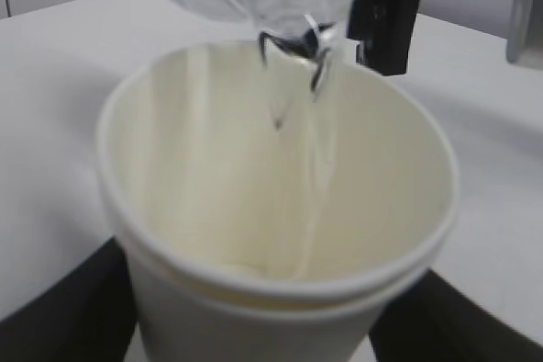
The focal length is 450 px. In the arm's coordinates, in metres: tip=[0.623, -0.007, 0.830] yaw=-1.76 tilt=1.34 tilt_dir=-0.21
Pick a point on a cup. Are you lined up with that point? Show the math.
Cup: at (207, 316)
Where the gripper would land, going straight down: below the picture
Error right in the picture ≈ -0.012 m
Error up in the picture ≈ -0.041 m (as if seen from straight overhead; perspective puts the point's pixel above the landing spot)
Picture right, in the arm's axes = (cos(yaw), sin(yaw)) = (cos(-1.76), sin(-1.76)) = (-0.188, -0.982)
Picture up, in the arm's axes = (-sin(yaw), cos(yaw)) = (0.982, -0.188)
Move = error right · picture right + error up · picture up = -0.012 · (-0.188, -0.982) + (-0.041) · (0.982, -0.188) = (-0.038, 0.019) m
Goal = tip + move = (0.623, -0.007) + (-0.038, 0.019) = (0.585, 0.012) m
Length of the move = √((-0.038)² + 0.019²) = 0.042 m
Lined up (within 0.02 m)? 0.042 ≥ 0.02, so no
